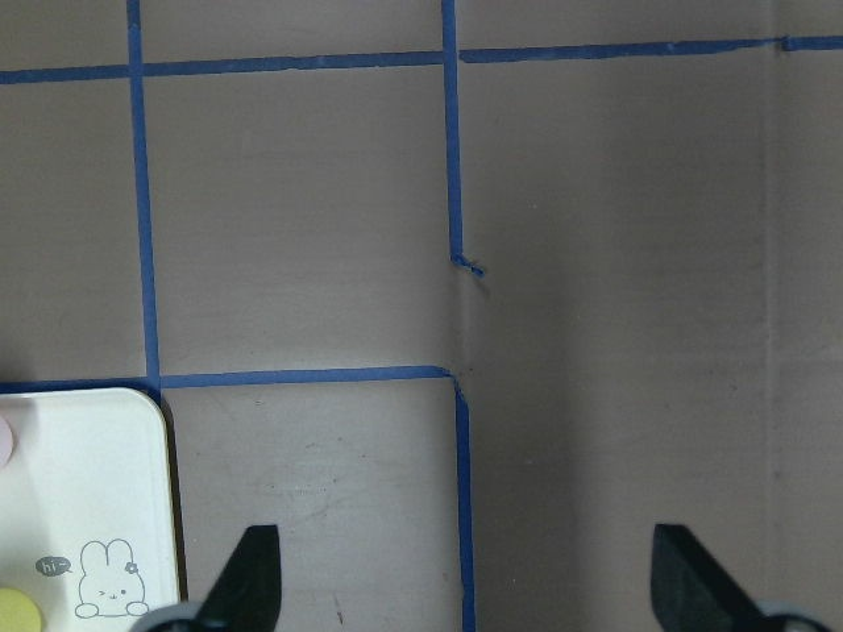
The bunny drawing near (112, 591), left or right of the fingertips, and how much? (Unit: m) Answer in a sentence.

Centering the tool tip on the bunny drawing near (112, 591) calls for a sideways translation of 0.264m to the left.

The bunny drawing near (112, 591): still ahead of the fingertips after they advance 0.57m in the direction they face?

Nope

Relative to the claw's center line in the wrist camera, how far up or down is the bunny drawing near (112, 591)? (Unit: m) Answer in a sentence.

Relative to where the jaws point in the wrist view, the bunny drawing near (112, 591) is 0.197m down.

